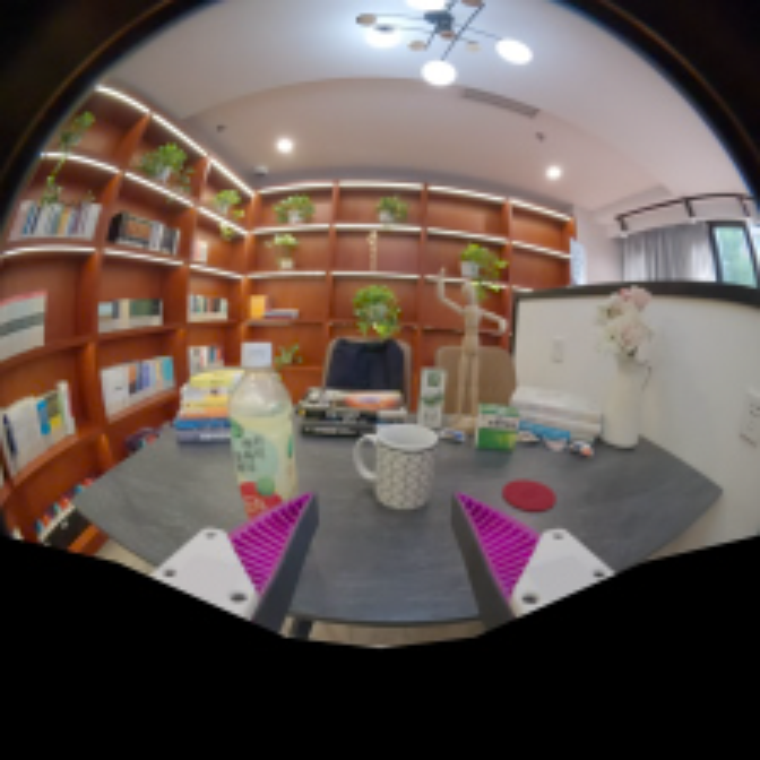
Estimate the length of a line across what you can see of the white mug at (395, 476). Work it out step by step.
True span ≈ 11.3 cm
Endpoints: (395, 425), (395, 507)
Span in the image = 507 − 425 = 82 px
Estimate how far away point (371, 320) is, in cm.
244.7
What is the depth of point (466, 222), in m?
2.469
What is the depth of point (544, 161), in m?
1.628
